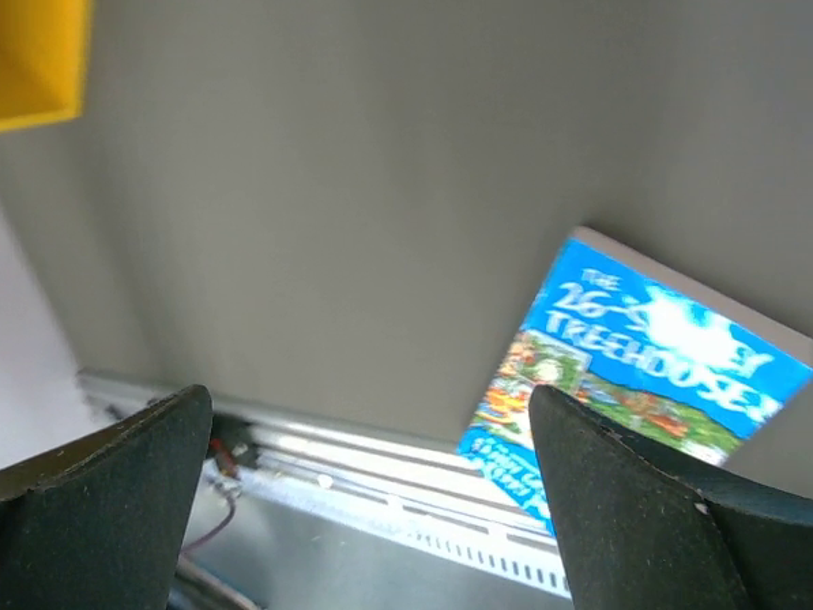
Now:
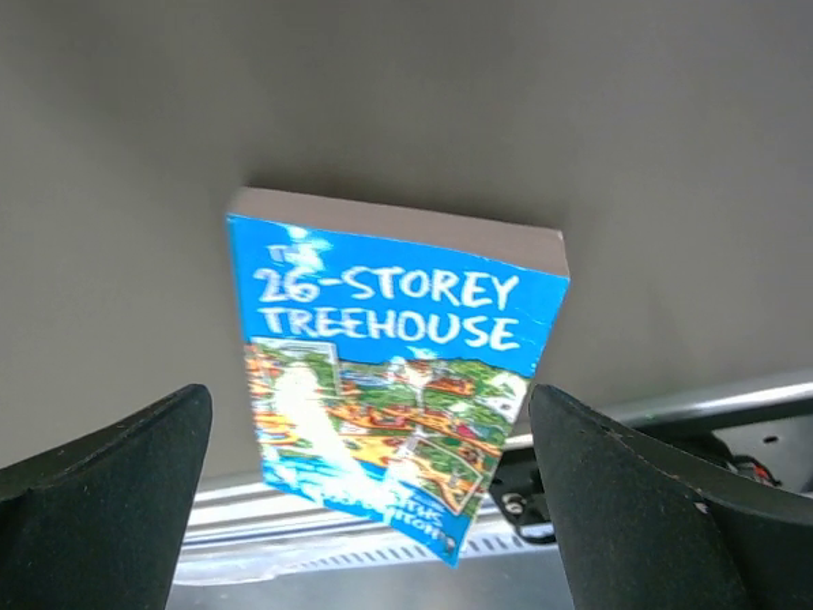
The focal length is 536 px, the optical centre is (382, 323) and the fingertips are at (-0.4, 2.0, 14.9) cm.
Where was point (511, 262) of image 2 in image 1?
[772, 343]
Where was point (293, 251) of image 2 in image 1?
[603, 278]
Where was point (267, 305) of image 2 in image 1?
[556, 309]
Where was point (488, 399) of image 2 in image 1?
[694, 445]
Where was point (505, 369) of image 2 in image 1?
[723, 426]
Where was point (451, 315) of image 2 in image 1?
[699, 367]
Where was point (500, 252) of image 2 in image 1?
[765, 334]
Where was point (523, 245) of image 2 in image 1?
[783, 337]
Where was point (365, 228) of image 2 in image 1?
[667, 281]
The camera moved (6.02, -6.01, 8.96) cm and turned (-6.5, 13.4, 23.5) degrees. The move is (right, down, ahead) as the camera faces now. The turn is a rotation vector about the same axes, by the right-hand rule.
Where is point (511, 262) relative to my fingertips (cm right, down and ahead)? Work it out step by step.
Same point in image 1: (772, 343)
Lens distortion: small
Corrected for the turn = (772, 343) rotated by (6.5, -13.4, -23.5) degrees = (581, 168)
Parallax in y = 168 - 262 = -94 px
Pixels from centre = 168 - 323 = -155 px
Depth = (focal length * move down - pixels from centre * move ahead) / parallax = (536 * (-6.01) - (-155) * 8.96) / (-94) = (-3221.36 - (-1388.8)) / (-94) = -1832.56 / (-94) = 19.5 cm
Right of the camera = (x - centre x) * depth / focal length = (511 - 382) * 19.5 / 536 = 4.7 cm
Down from the camera = (y - centre y) * depth / focal length = (262 - 323) * 19.5 / 536 = -2.2 cm
From the fingertips = (right, down, depth) - fingertips = (4.7, -2.2, 19.5) - (-0.4, 2.0, 14.9) = (5.1, -4.2, 4.6) cm
Would closing now pinch that exact spot? no
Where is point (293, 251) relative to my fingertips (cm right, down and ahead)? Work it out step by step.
Same point in image 1: (603, 278)
Lens distortion: small
Corrected for the turn = (603, 278) rotated by (6.5, -13.4, -23.5) degrees = (427, 165)
Parallax in x = 427 - 293 = 134 px
Pixels from centre = 427 - 382 = 45 px
Depth = (focal length * move right - pixels from centre * move ahead) / parallax = (536 * 6.02 - 45 * 8.96) / 134 = (3226.72 - 403.2) / 134 = 2823.52 / 134 = 21.1 cm
Right of the camera = (x - centre x) * depth / focal length = (293 - 382) * 21.1 / 536 = -3.5 cm
Down from the camera = (y - centre y) * depth / focal length = (251 - 323) * 21.1 / 536 = -2.8 cm
From the fingertips = (right, down, depth) - fingertips = (-3.5, -2.8, 21.1) - (-0.4, 2.0, 14.9) = (-3.1, -4.8, 6.2) cm
Would closing now pinch that exact spot? no
